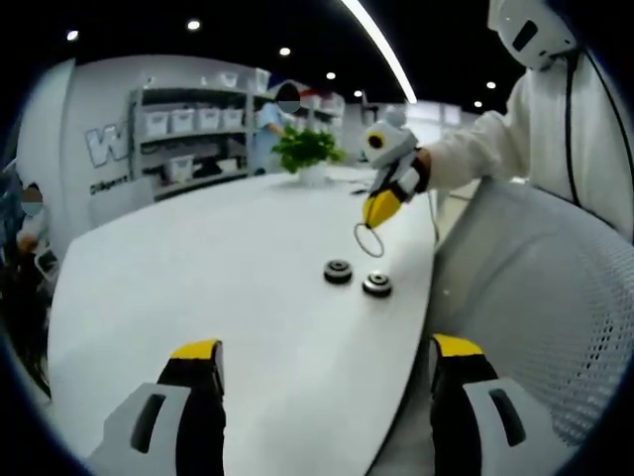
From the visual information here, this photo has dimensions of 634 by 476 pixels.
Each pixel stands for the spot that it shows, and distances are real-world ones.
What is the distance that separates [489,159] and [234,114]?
8.609 ft

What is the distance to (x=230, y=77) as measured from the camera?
1.793m

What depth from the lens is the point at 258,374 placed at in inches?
6.40

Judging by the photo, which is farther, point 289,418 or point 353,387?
point 353,387

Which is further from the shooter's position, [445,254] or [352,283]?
[445,254]

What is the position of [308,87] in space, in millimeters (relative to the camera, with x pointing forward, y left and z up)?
(3577, 286, 3284)

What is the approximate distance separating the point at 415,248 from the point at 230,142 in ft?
10.287

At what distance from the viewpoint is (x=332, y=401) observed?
0.142m

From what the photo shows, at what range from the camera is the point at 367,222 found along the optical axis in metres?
0.242

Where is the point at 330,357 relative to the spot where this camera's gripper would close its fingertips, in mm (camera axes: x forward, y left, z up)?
(70, -5, -54)

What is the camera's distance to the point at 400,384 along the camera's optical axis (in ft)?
0.500

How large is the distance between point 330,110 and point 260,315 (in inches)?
179.09

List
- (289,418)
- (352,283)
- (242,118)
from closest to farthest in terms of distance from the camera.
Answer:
(289,418)
(352,283)
(242,118)

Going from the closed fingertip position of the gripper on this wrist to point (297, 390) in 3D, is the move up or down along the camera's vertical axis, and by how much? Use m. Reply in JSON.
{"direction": "down", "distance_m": 0.070}

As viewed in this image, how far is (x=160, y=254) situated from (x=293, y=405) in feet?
1.341

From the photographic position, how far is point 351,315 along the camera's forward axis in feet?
0.786

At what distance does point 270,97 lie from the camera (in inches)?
95.01

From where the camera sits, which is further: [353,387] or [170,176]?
[170,176]

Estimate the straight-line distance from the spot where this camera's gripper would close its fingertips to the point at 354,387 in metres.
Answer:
0.083

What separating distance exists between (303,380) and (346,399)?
0.042 metres

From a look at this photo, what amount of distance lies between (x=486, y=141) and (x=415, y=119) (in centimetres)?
510.5

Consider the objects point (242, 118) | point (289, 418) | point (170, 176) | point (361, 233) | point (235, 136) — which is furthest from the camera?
point (235, 136)

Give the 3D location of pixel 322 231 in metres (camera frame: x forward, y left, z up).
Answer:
(0.475, -0.001, 0.026)

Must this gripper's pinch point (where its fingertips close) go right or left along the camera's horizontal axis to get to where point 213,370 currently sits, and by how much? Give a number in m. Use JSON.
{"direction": "left", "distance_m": 0.051}

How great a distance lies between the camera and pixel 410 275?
12.50 inches

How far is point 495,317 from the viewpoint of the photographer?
12.5 cm

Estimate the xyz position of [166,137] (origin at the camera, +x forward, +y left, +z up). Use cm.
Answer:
(147.5, 154.5, 105.1)
